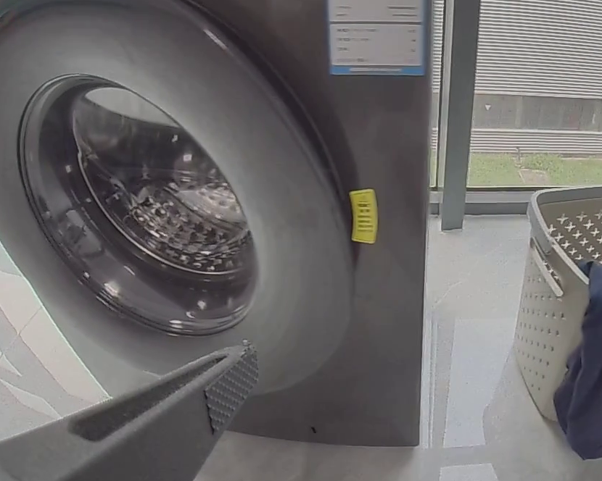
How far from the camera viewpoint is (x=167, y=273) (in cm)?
54.4

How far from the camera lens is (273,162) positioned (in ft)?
0.863

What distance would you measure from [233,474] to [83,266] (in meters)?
0.401

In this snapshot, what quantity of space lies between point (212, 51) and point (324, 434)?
572 millimetres

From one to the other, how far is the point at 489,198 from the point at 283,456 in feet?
2.907

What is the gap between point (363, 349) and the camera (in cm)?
43.3

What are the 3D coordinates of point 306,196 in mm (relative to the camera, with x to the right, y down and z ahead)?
(3, -30, 268)

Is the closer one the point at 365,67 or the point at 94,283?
the point at 365,67

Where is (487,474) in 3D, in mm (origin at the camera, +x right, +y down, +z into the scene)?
(265, 394, 524)

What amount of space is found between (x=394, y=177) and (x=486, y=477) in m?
0.536

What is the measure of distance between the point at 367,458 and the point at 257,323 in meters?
0.371

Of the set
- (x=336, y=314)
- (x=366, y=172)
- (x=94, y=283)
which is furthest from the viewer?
(x=94, y=283)

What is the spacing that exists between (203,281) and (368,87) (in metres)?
0.352

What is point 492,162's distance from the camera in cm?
104.3

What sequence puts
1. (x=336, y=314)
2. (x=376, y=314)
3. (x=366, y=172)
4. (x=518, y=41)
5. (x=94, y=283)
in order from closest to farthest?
1. (x=366, y=172)
2. (x=336, y=314)
3. (x=376, y=314)
4. (x=94, y=283)
5. (x=518, y=41)

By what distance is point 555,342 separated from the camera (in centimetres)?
46.9

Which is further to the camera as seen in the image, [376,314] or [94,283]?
[94,283]

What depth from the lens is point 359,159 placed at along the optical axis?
0.286 meters

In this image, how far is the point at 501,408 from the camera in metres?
0.605

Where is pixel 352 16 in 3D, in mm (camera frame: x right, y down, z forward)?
(27, -147, 221)

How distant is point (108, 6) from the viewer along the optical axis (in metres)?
0.238

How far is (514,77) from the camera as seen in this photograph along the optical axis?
0.865 metres

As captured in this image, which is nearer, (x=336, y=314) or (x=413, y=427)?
(x=336, y=314)
